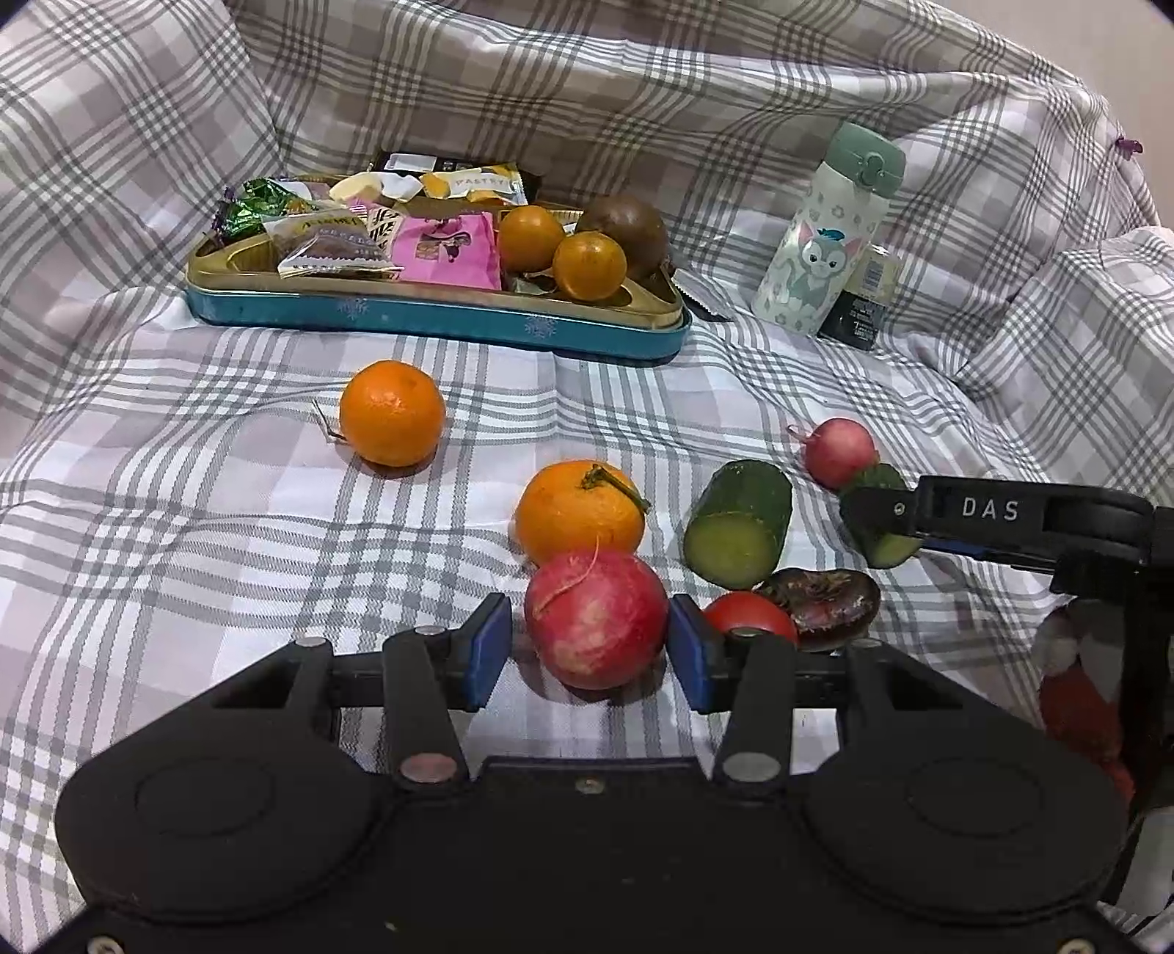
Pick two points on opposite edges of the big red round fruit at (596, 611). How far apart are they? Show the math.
Real size ~ 3.9 cm
Edge pixels: (586, 550), (610, 689)
Size in pixels = sqrt((610 - 586)**2 + (689 - 550)**2) = 141 px
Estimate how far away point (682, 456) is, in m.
0.239
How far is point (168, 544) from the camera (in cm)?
14.2
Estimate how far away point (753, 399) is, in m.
0.295
